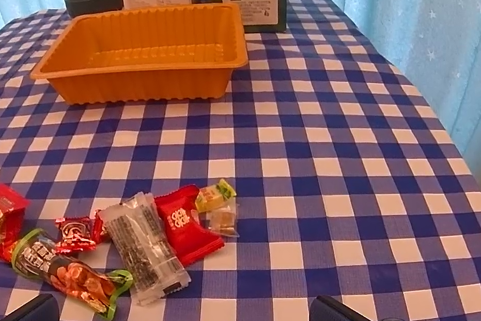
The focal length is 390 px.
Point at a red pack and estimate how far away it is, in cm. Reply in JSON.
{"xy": [192, 243], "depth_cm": 31.9}
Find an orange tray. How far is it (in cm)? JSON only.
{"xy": [169, 50], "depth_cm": 58.6}
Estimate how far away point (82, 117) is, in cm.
49.1
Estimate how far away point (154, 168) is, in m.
0.41
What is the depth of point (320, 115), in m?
0.45
